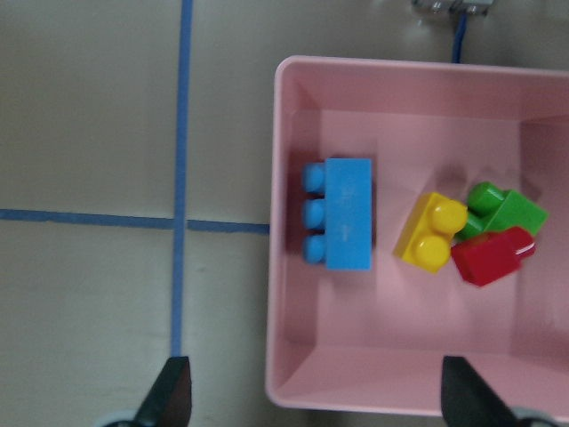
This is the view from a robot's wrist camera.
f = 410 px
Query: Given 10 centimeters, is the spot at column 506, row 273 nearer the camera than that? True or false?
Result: false
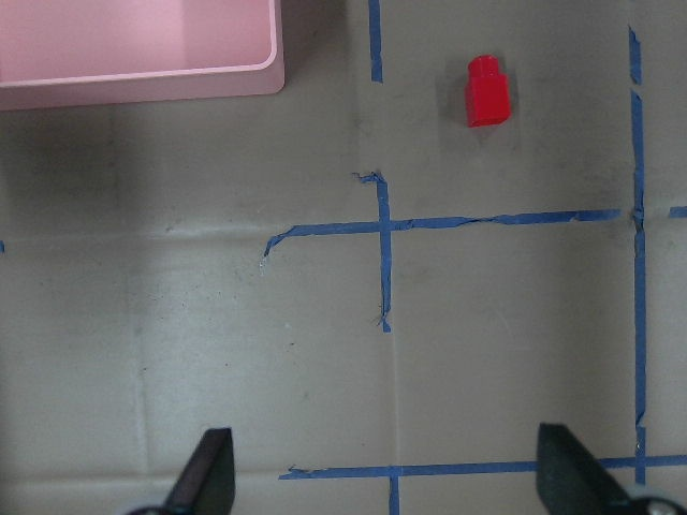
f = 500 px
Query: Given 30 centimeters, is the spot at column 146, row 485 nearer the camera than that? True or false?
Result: false
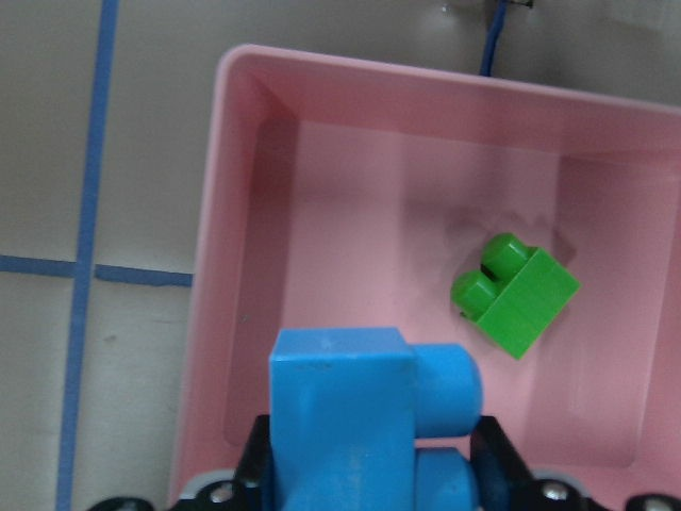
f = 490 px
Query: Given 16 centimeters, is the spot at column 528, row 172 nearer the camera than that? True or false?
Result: false
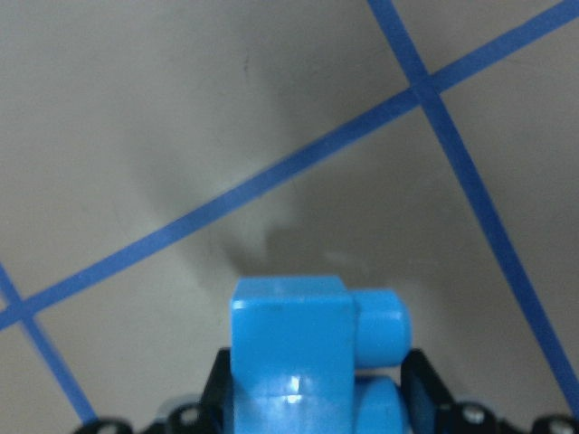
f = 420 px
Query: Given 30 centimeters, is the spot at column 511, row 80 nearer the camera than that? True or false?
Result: true
